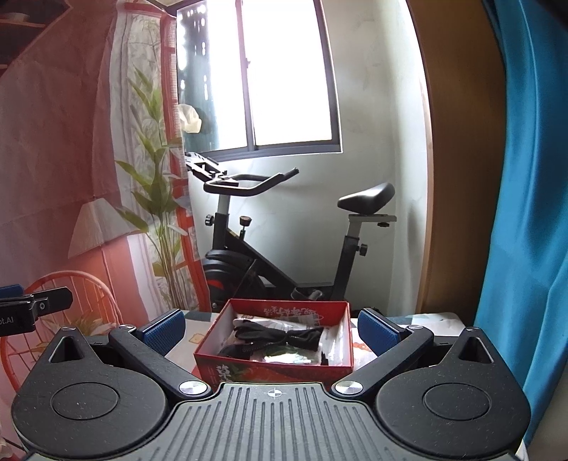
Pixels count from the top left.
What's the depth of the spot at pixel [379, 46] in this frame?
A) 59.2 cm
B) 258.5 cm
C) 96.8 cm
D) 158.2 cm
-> C) 96.8 cm
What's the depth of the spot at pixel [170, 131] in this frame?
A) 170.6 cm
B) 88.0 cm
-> B) 88.0 cm
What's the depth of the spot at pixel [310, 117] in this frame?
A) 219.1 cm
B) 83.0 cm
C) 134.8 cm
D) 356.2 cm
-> C) 134.8 cm
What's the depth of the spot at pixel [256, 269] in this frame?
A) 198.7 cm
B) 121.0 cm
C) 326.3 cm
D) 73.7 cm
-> B) 121.0 cm
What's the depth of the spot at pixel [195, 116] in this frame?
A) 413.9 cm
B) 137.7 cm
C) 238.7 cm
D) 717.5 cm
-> B) 137.7 cm
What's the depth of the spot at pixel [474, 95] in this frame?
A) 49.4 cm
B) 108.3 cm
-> A) 49.4 cm
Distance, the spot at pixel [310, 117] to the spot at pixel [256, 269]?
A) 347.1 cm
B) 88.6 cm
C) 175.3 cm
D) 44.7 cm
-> B) 88.6 cm
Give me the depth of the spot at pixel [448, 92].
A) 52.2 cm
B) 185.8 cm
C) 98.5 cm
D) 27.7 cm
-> A) 52.2 cm
